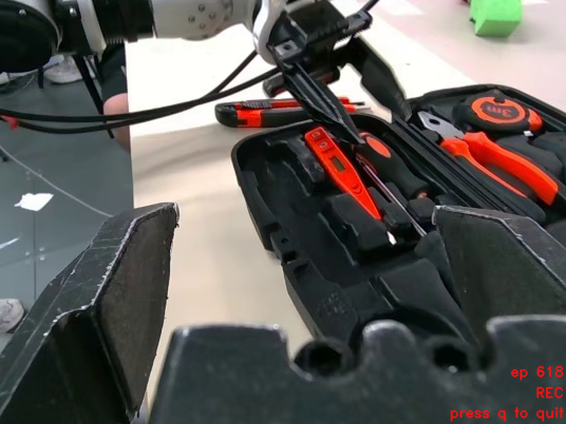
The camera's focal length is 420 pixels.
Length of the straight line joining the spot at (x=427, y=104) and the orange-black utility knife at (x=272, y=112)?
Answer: 142 mm.
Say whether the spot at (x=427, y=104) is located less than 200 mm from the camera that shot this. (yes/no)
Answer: No.
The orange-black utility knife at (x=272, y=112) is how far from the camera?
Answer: 392 mm.
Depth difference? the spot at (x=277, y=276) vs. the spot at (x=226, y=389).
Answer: 225 mm.
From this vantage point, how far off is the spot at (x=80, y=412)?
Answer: 59 mm.
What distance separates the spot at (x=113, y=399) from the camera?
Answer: 66 mm.
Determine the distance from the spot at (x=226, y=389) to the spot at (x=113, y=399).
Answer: 32 mm.
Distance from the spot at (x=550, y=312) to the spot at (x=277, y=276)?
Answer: 212 mm.
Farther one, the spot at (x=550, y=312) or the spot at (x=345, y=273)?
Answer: The spot at (x=345, y=273).
